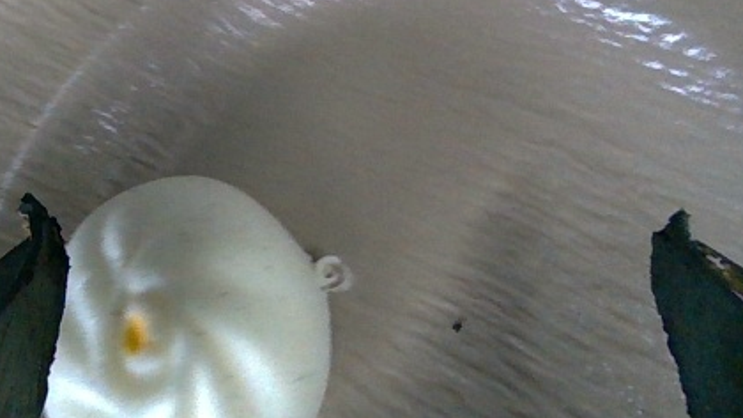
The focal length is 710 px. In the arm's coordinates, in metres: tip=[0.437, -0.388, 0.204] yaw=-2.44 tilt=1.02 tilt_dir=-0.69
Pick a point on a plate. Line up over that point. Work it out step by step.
Plate: at (483, 23)
Spot straight below the gripper: (388, 309)
Error right in the image ≈ 0.024 m
Error up in the image ≈ 0.055 m
Image right, in the arm's axes = (cos(yaw), sin(yaw)) = (cos(-2.44), sin(-2.44)) = (-0.764, -0.645)
Image up, in the arm's axes = (-sin(yaw), cos(yaw)) = (0.645, -0.764)
Move = error right · image right + error up · image up = 0.024 · (-0.764, -0.645) + 0.055 · (0.645, -0.764) = (0.017, -0.058) m
Goal = tip + move = (0.437, -0.388) + (0.017, -0.058) = (0.454, -0.446) m
Distance to move = √(0.017² + (-0.058)²) = 0.060 m
Lined up before moving (within 0.02 m)? 0.060 ≥ 0.02, so no
